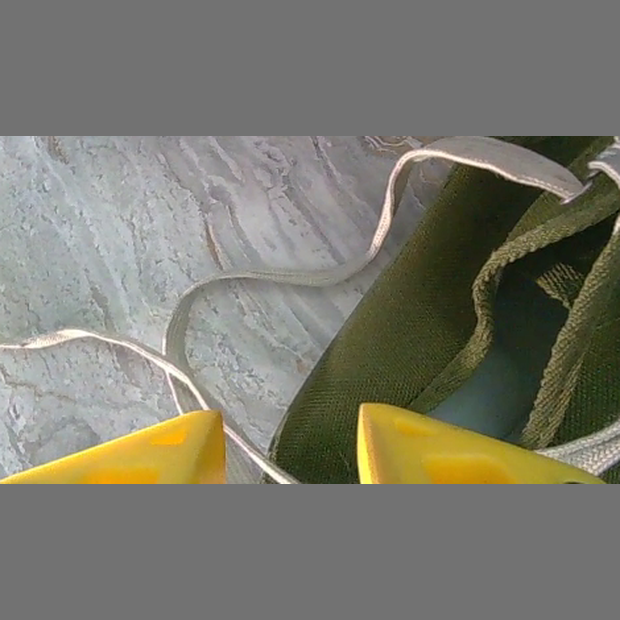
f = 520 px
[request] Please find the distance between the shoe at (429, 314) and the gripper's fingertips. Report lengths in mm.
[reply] 63
